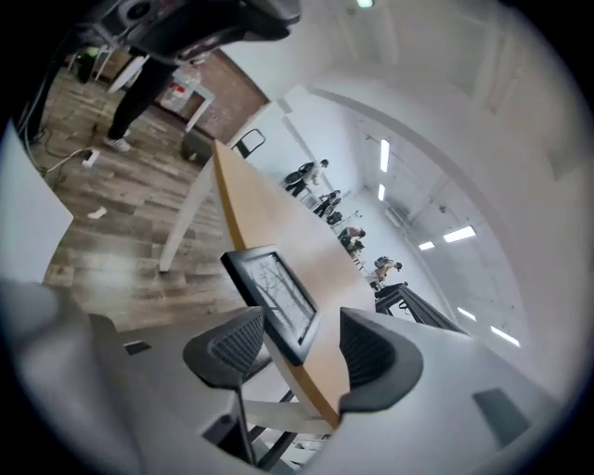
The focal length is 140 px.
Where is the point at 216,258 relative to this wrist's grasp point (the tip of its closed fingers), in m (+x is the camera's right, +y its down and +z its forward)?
(-0.660, 0.104, 0.920)

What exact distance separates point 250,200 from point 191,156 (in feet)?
5.995

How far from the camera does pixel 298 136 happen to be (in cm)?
322.9

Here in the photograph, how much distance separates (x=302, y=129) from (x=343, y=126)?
138.2 cm

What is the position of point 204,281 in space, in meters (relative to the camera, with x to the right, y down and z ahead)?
(-0.641, 0.288, 0.820)

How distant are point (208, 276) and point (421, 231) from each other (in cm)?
707.9

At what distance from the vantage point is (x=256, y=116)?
2335mm

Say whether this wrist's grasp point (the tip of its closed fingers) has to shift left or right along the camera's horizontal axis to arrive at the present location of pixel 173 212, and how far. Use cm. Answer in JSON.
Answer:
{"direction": "left", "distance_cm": 100.3}

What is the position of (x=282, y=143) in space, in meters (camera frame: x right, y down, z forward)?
(-0.445, -2.483, 3.215)

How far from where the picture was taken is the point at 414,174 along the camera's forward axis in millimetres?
3233

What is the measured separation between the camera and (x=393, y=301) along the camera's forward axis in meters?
0.953

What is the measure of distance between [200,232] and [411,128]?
2.415 meters

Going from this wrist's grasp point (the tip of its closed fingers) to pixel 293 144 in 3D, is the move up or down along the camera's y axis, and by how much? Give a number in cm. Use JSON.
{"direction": "up", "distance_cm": 262.1}

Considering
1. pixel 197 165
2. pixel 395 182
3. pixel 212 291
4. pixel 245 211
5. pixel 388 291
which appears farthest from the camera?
pixel 395 182

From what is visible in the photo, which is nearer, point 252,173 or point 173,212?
point 252,173

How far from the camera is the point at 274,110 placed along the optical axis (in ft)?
7.795

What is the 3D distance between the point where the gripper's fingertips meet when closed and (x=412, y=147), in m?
4.348

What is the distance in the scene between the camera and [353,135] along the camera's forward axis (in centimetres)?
379.6

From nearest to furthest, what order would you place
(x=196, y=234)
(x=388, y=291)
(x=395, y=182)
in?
(x=196, y=234)
(x=388, y=291)
(x=395, y=182)

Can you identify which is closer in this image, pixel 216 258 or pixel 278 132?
pixel 216 258

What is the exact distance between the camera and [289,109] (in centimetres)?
240.5

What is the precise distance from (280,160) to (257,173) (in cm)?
370.1

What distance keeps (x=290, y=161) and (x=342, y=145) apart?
1.853 metres

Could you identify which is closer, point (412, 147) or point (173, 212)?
point (173, 212)

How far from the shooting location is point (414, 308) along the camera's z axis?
0.659 m

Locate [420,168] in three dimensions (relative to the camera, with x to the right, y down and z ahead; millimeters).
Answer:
(3214, -1876, 2801)

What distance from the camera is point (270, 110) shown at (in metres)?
2.340
